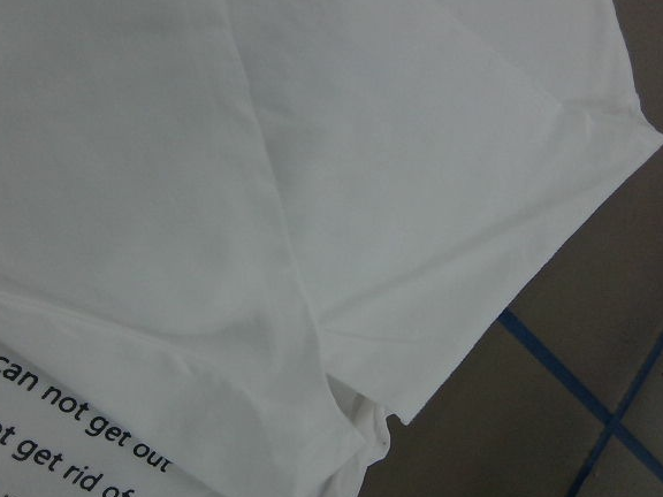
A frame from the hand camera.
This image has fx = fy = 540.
Okay, point (661, 442) versus point (472, 46): which one's closer to the camera?
Answer:
point (472, 46)
In terms of distance from the camera, by what margin does point (616, 5) exceed point (319, 400)? Use centimetres.
Answer:
7.5 cm
distance from camera to point (25, 238)? Use centimetres.
Answer:
20.7 cm
Tell me how far into the scene point (335, 146) sits, measured from the camera. Use centimetres.
Answer:
25.9 cm
